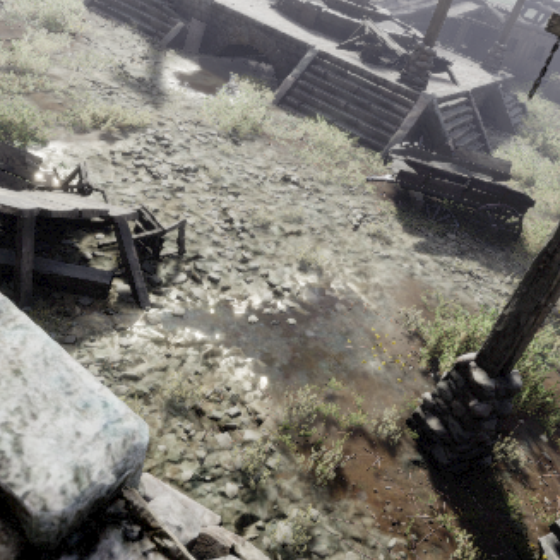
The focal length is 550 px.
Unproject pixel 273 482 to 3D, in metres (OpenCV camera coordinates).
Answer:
(-0.04, 1.92, 5.69)

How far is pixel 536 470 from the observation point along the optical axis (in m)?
6.74

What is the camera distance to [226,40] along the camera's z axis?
16.9m

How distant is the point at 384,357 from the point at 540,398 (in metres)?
2.15

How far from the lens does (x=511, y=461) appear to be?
674 centimetres

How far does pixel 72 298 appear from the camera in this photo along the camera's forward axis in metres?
6.91

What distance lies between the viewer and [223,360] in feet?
22.2

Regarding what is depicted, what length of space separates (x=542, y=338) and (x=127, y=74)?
11281 mm

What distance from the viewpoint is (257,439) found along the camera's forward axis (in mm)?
5983

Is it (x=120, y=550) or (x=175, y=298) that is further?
(x=175, y=298)

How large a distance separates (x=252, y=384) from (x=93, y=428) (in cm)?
572

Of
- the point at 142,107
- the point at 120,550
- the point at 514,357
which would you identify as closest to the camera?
the point at 120,550

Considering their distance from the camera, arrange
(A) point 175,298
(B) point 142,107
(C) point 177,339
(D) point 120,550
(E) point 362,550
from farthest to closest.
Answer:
(B) point 142,107 → (A) point 175,298 → (C) point 177,339 → (E) point 362,550 → (D) point 120,550

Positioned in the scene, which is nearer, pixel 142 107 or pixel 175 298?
pixel 175 298

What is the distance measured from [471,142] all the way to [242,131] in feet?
26.6

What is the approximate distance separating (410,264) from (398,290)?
39.7 inches

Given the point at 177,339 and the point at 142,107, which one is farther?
the point at 142,107

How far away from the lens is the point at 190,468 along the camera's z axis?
18.3 feet

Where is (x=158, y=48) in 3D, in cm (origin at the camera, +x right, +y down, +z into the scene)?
(-366, -706, 1610)

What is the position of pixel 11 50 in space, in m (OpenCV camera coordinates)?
(-5.91, -5.12, 11.97)

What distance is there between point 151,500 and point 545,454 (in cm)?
487

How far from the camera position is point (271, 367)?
690 cm

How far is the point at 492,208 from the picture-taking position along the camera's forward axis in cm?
1131
